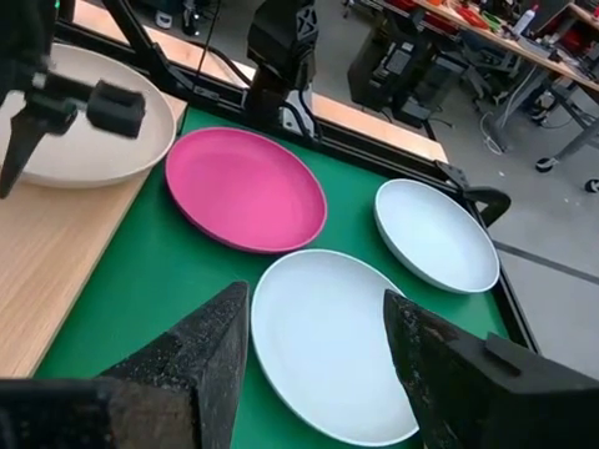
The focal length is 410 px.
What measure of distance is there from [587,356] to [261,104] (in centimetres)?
211.4

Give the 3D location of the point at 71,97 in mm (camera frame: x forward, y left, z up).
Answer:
(247, 146, 81)

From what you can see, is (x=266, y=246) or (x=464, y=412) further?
(x=266, y=246)

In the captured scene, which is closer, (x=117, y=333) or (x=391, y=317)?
(x=391, y=317)

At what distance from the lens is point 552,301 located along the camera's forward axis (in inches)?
83.98

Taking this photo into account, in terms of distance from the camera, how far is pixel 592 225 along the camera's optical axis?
9.695ft

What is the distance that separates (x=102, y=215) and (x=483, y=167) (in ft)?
9.676

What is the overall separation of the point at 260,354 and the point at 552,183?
11.318 feet

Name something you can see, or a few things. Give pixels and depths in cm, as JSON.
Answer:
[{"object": "beige plate", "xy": [92, 156], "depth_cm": 35.9}]

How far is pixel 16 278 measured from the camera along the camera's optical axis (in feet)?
0.874

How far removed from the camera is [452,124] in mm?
3159

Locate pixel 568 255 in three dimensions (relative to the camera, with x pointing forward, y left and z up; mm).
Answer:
(2526, -1618, -185)

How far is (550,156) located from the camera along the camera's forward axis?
3474 millimetres

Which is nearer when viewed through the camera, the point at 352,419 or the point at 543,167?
the point at 352,419

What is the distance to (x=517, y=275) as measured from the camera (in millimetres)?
2155

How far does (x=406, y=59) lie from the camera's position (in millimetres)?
2599

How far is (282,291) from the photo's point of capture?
389 millimetres

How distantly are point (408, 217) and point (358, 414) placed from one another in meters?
0.305
